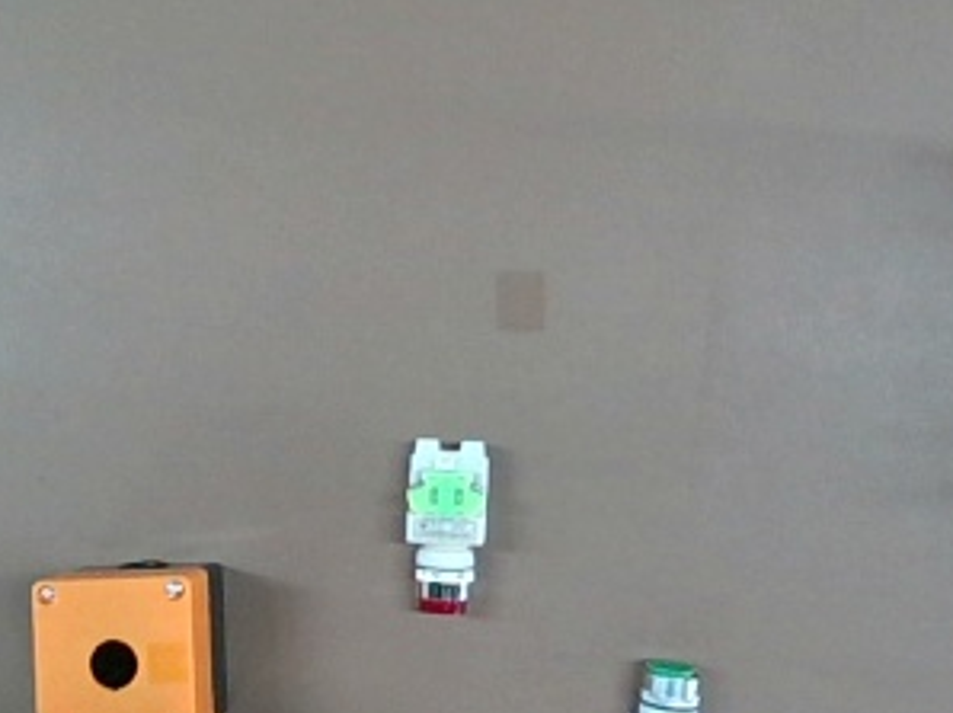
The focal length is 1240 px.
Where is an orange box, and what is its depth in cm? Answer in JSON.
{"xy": [129, 644], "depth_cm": 54.7}
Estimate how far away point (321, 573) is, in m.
0.609
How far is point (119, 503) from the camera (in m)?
0.609
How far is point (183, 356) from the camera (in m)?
0.609
